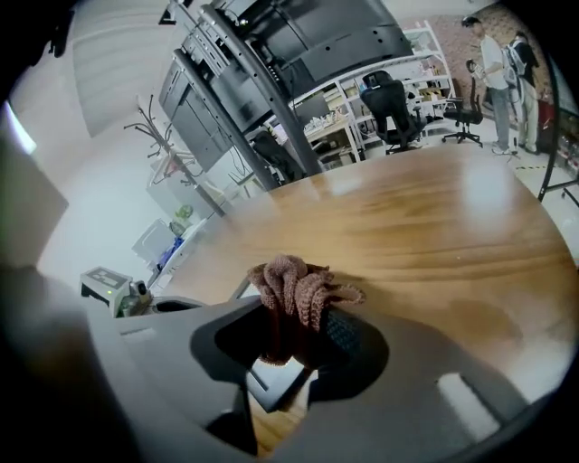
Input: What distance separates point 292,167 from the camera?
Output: about 129.0 cm
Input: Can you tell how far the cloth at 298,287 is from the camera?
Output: about 8.2 cm
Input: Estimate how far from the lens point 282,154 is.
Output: about 122.4 cm
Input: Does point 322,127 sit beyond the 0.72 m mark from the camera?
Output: yep
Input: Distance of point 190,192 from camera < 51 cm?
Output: nope
